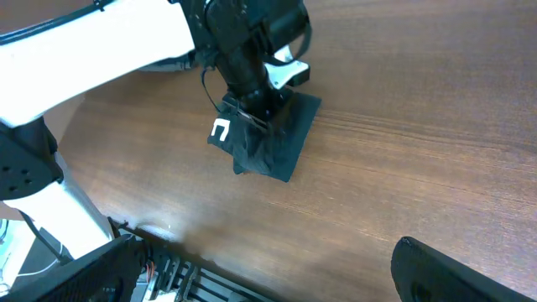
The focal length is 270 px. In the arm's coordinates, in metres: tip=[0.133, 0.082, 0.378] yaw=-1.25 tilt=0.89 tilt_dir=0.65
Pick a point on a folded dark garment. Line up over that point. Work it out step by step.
Folded dark garment: at (285, 151)
Spot straight below the gripper: (358, 262)
Error right in the picture ≈ -0.113 m
Error up in the picture ≈ 0.201 m
Picture right, in the arm's axes = (cos(yaw), sin(yaw)) = (cos(-1.25), sin(-1.25)) = (0.315, -0.949)
Picture up, in the arm's axes = (-sin(yaw), cos(yaw)) = (0.949, 0.315)
Move = error right · picture right + error up · picture up = -0.113 · (0.315, -0.949) + 0.201 · (0.949, 0.315) = (0.155, 0.171) m
New position = tip + move = (0.133, 0.082) + (0.155, 0.171) = (0.288, 0.253) m
Length of the move = √(0.155² + 0.171²) = 0.231 m
Lined up already (within 0.02 m)? 0.231 ≥ 0.02, so no
